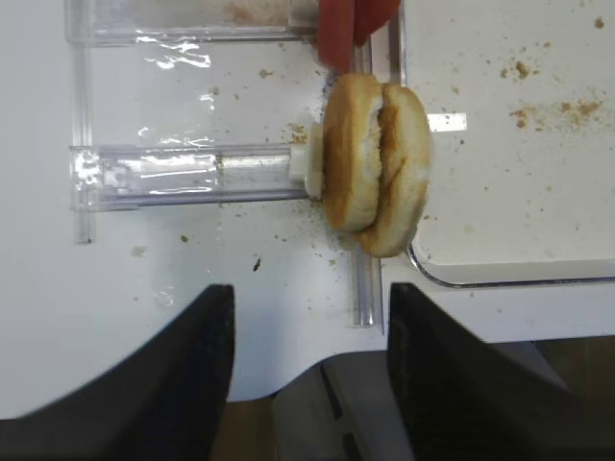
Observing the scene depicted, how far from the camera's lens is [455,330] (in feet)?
0.298

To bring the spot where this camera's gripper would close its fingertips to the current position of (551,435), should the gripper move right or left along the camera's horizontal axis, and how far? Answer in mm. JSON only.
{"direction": "right", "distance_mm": 27}

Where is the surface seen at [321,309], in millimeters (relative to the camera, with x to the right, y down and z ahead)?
(8, 64, 298)

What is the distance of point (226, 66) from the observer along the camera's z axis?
298 mm

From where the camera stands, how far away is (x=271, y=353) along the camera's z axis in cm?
29.5

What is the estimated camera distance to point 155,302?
0.291 metres

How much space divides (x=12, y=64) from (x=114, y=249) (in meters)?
0.128

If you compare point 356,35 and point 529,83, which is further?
point 529,83

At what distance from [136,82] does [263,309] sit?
0.532 feet

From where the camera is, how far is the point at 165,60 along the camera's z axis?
0.970 feet

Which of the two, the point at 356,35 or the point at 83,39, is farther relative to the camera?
the point at 83,39

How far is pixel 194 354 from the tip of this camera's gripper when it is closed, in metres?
0.042

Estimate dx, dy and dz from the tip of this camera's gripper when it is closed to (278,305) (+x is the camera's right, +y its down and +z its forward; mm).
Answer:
(-20, 34, 175)

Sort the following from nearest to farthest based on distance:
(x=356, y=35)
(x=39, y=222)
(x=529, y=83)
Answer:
(x=356, y=35), (x=39, y=222), (x=529, y=83)

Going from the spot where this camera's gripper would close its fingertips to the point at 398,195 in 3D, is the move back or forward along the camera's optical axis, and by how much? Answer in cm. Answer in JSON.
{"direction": "forward", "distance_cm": 9.2}

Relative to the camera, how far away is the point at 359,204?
22.1 cm

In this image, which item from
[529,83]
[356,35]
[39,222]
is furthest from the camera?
[529,83]

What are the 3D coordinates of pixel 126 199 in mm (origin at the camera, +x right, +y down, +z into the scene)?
(-112, -5, 291)

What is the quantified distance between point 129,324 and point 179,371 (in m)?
0.235

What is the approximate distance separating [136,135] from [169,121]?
0.022 metres

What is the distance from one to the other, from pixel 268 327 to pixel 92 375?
0.358ft

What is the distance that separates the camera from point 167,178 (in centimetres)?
29.3

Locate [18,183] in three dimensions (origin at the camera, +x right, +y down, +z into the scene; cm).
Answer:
(-17.5, -1.5, 28.7)

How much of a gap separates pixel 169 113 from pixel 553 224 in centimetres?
25.5

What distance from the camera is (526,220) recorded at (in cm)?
30.6

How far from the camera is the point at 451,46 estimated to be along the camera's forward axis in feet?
1.002
